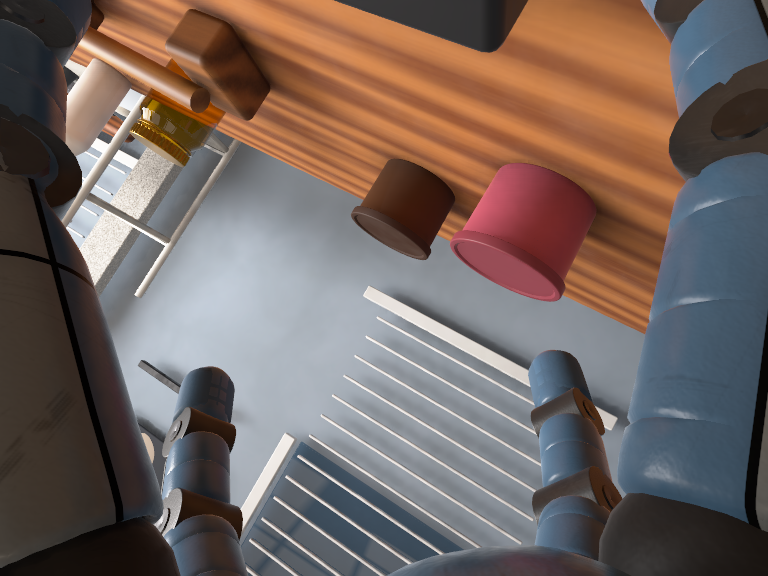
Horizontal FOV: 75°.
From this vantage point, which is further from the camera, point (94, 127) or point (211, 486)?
point (94, 127)

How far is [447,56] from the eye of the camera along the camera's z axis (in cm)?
33.5

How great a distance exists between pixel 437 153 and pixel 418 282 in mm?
1546

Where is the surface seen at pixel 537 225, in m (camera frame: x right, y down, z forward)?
(0.119, -0.049, 0.388)

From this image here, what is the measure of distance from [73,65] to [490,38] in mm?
2009

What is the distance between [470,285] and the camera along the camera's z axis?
1.979 meters

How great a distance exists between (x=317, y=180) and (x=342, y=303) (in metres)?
0.579

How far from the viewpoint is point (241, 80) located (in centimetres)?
49.8

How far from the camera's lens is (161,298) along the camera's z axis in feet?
7.323

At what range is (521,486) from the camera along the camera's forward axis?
1.771 metres

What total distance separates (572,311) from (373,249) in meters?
0.821

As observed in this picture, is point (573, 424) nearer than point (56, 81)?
No

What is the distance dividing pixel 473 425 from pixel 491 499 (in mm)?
268

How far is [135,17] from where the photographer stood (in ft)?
1.887

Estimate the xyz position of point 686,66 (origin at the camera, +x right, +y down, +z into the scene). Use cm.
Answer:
(4.4, -3.2, 7.3)

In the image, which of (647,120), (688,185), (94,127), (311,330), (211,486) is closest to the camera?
(688,185)

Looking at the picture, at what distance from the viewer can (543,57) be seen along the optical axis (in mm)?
288

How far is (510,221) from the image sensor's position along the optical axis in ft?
1.288

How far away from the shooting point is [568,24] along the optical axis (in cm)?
25.7

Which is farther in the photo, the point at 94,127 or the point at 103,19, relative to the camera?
the point at 94,127

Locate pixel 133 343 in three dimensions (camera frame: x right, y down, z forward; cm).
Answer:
(-110.4, 24.5, 220.5)

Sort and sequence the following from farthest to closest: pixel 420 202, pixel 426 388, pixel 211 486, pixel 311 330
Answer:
pixel 311 330 > pixel 426 388 > pixel 420 202 > pixel 211 486

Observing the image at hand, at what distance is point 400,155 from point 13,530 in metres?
0.524
